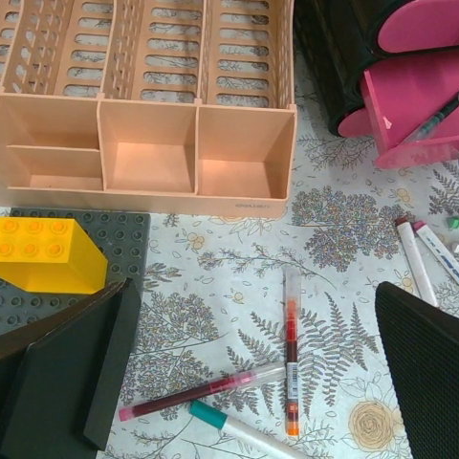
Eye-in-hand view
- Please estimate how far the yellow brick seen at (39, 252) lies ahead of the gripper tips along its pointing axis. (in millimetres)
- About 81 millimetres along the axis.
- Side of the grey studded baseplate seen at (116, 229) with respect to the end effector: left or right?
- Going by the photo, left.
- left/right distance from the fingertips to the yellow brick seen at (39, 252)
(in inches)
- Roughly 5.6 inches left.
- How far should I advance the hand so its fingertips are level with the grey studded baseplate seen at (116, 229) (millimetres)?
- 166 millimetres more.
